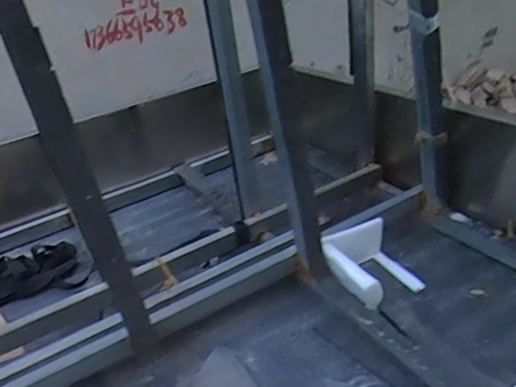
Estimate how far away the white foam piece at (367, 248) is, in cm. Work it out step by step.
Edge pixels: (326, 235), (374, 309)
Real size ≈ 23.0 cm
Size in pixels = √((374 − 326)² + (309 − 235)²) = 88 px
Focal length ≈ 470 px
Distance from the camera = focal length × real size ÷ size in pixels = 470 × 23.0 ÷ 88 = 122.8 cm
